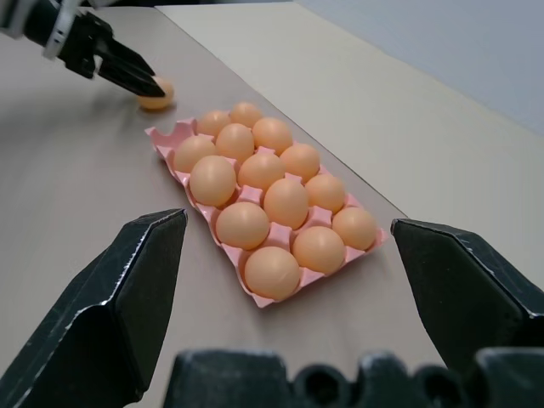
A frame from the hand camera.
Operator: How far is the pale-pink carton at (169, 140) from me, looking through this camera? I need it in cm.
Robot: 35.8
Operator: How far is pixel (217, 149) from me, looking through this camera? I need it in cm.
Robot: 33.2
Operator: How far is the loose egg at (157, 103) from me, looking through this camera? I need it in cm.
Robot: 40.5
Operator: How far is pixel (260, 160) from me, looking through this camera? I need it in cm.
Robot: 30.6
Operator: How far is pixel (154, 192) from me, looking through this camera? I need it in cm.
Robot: 32.0
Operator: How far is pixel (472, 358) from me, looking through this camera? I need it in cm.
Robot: 6.6
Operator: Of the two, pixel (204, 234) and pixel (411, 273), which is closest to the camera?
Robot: pixel (411, 273)
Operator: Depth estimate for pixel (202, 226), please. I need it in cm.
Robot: 30.1
